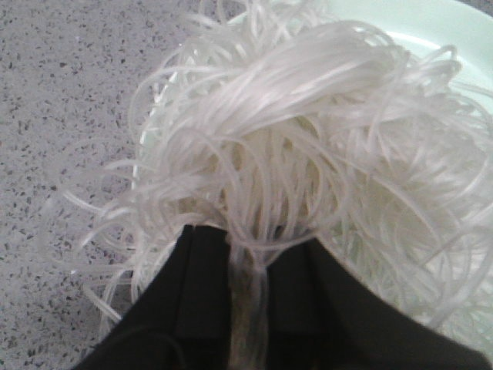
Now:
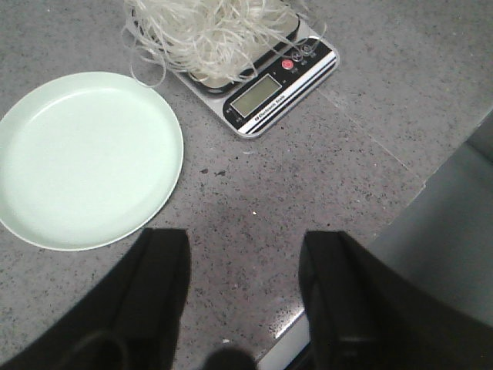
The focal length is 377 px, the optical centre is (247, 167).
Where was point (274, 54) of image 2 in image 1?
out of view
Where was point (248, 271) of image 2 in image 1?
out of view
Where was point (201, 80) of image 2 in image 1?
out of view
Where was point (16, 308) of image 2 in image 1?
out of view
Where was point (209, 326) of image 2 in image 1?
out of view
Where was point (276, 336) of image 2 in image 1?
out of view
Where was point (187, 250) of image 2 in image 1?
on the gripper
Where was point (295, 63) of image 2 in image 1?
out of view
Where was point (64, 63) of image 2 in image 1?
out of view
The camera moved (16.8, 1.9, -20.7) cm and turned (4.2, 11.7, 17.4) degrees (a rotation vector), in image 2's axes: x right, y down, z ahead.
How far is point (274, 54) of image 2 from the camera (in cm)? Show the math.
Same point in image 1: out of view, so can't triangulate
Depth ≈ 40.2 cm
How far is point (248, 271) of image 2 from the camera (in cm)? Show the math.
Same point in image 1: out of view, so can't triangulate
Depth ≈ 34.2 cm
